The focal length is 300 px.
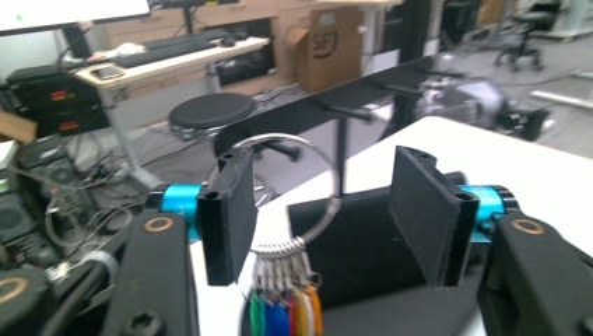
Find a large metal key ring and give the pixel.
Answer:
(280, 189)

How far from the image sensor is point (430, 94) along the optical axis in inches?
83.38

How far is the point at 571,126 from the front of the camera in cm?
185.4

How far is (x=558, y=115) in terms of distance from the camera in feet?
6.558

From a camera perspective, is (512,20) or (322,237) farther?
(512,20)

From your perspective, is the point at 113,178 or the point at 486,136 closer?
the point at 486,136

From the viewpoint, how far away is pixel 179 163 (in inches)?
72.41

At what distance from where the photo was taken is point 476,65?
3044mm

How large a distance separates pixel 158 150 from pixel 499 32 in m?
3.971

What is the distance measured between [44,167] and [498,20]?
4478 millimetres

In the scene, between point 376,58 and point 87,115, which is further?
point 87,115

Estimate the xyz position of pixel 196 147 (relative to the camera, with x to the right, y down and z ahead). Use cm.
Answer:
(-64.9, -12.4, 199.0)

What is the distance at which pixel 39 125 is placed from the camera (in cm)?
217.5

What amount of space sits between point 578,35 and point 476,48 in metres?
1.192

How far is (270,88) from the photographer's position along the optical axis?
9.058 ft

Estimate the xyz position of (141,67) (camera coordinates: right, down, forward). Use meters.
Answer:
(-0.596, -0.384, 1.171)

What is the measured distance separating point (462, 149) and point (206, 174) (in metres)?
1.428

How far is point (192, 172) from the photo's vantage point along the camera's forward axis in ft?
5.697
